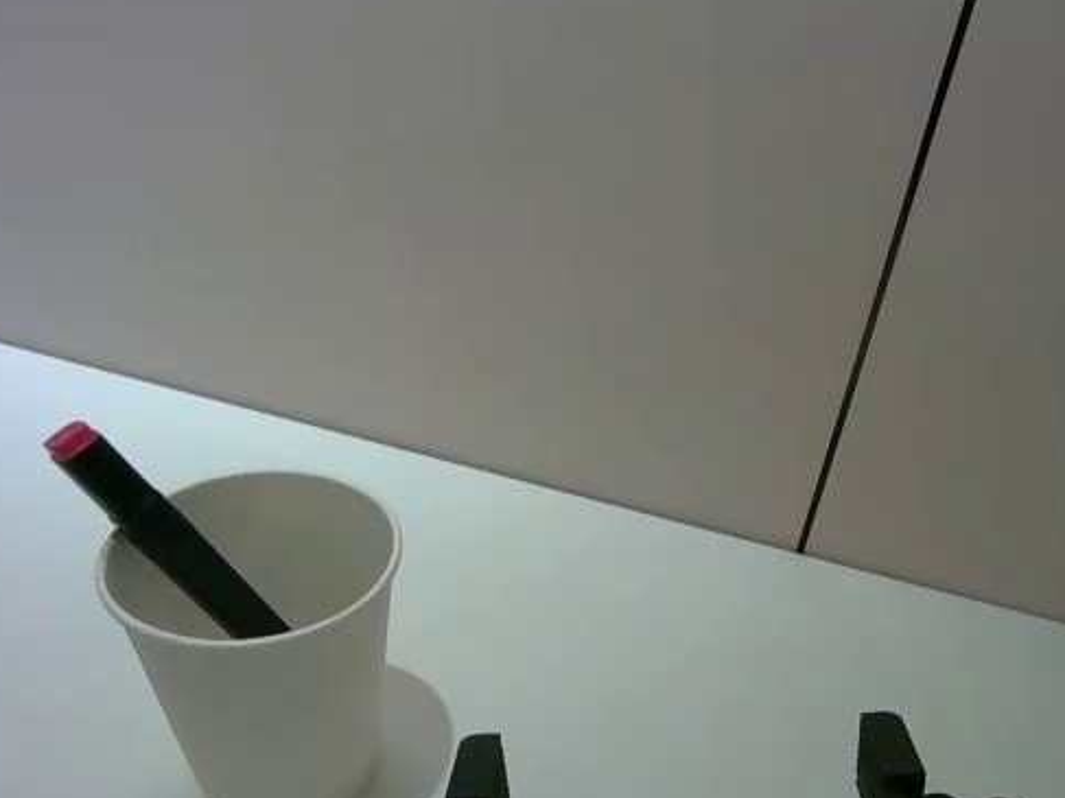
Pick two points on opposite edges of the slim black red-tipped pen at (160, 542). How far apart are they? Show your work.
Actual size ≈ 1.7 cm
Edge pixels: (146, 557), (185, 518)
Size in pixels = √((185 − 146)² + (557 − 518)²) = 55 px
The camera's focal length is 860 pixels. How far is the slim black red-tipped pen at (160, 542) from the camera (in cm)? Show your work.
Distance = focal length × actual size / size in pixels = 860 × 1.7 / 55 = 26.6 cm
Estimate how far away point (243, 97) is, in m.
0.429
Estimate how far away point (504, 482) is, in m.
0.522
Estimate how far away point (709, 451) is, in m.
0.483
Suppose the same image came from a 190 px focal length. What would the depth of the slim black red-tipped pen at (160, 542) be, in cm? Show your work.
Distance = focal length × actual size / size in pixels = 190 × 1.7 / 55 = 5.9 cm
